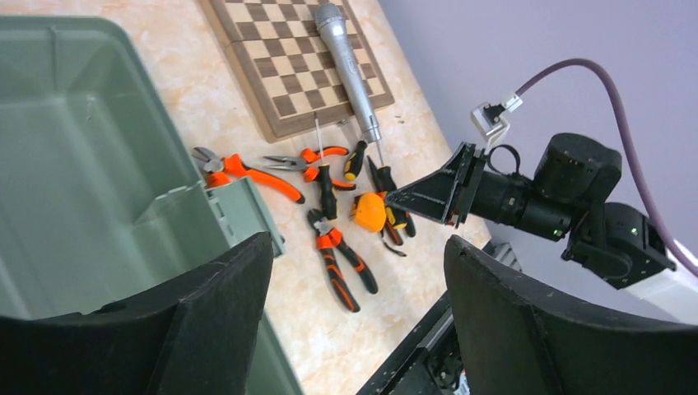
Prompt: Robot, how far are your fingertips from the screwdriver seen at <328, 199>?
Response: 0.367 m

